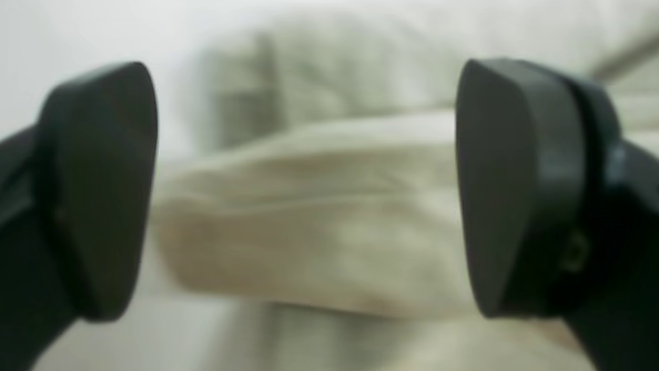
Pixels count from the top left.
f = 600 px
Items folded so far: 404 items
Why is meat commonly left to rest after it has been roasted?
Resting allows the juices to redistribute, so the meat stays moist when it is carved.
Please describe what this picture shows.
The picture shows a blurry close-up of pale, beige-toned folded material on a whitish surface, with a dark gripper finger on each side.
Compare the point at column 247, row 164 with the point at column 637, row 278: which one is closer to the camera?
point at column 637, row 278
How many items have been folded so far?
So far, 404 items have been folded.
I need to know if the point at column 583, row 149 is closer than 0.1 meters to the camera. Answer yes or no.
Yes.
What's the depth to the spot at column 378, row 230? Give it in m. Digits only.
0.201
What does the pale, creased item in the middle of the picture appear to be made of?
Fabric
